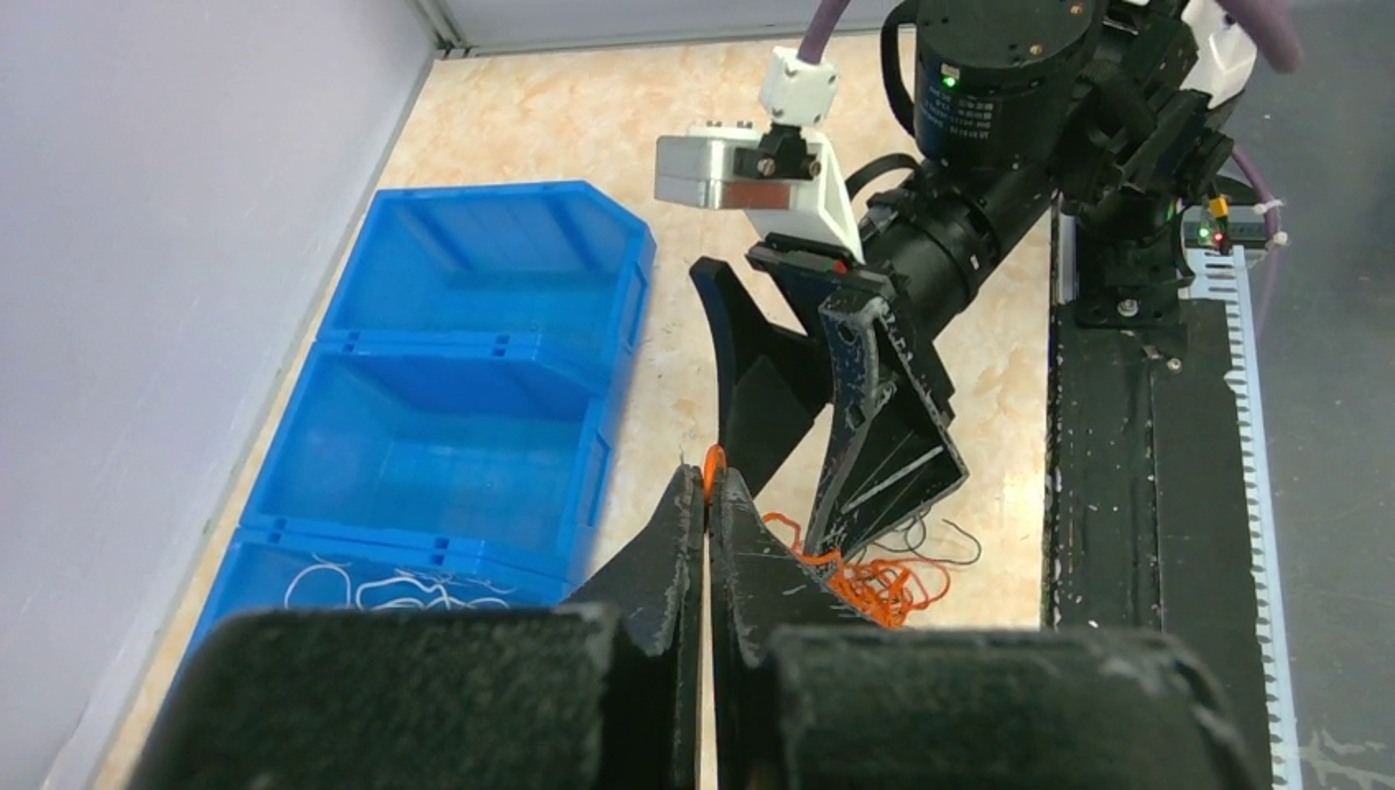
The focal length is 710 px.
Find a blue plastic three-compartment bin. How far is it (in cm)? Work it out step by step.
Location: (423, 502)
Opposite edges: (300, 376), (602, 500)
Size in pixels = sqrt((602 - 300)**2 + (500 - 376)**2) = 326 px
True size ~ 25.6 cm
Depth = focal length * true size / size in pixels = 710 * 25.6 / 326 = 55.8 cm
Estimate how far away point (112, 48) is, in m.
0.57
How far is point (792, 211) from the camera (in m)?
0.26
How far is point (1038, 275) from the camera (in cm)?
56.8
